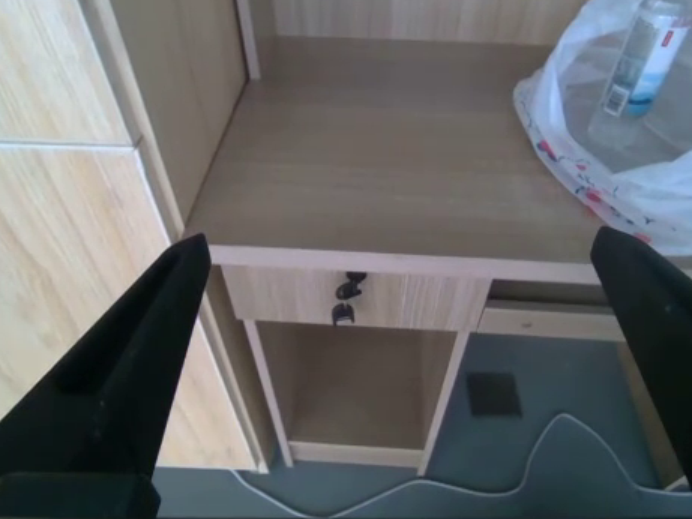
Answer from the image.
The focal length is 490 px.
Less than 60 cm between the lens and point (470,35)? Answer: no
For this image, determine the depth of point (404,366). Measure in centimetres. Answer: about 105.2 cm
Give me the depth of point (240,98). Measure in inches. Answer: about 26.7 in
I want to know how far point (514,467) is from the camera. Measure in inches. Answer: about 40.3 in
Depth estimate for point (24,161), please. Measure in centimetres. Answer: about 43.2 cm
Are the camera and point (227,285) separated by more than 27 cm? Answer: yes
